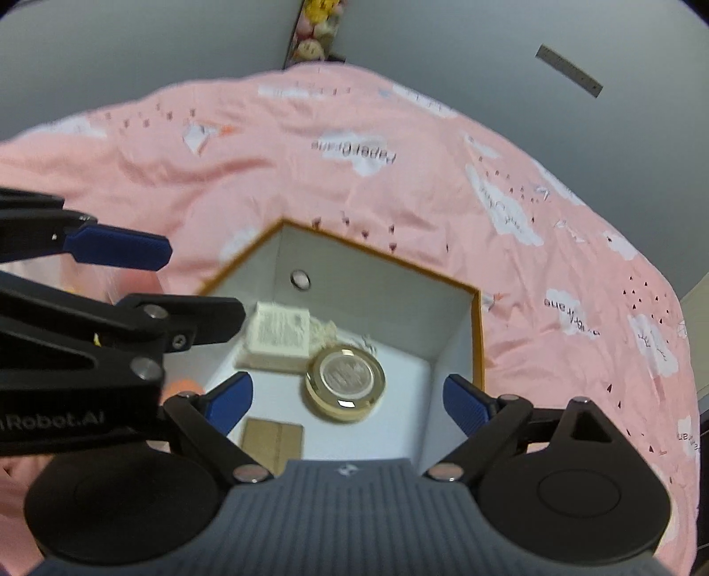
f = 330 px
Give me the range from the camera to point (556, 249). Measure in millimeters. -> 665 mm.
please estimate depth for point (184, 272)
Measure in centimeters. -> 33.7 cm.
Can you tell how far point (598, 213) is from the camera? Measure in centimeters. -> 161.3 cm.
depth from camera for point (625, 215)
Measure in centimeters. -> 150.8 cm.
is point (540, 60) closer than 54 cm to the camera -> No.
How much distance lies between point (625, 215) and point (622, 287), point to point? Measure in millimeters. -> 1379 mm.
